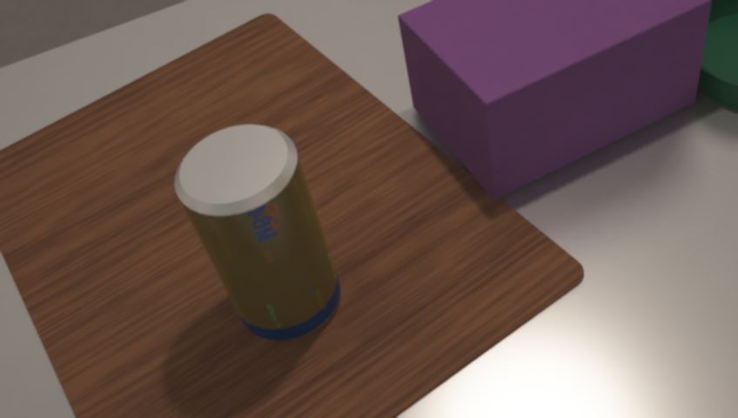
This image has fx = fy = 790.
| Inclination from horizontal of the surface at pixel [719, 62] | 0 degrees |
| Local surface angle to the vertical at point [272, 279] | 0 degrees |
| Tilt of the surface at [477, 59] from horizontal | 0 degrees |
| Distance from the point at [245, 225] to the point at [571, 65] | 22 centimeters |
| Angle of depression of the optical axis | 46 degrees |
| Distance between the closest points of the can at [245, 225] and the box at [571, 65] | 12 centimeters |
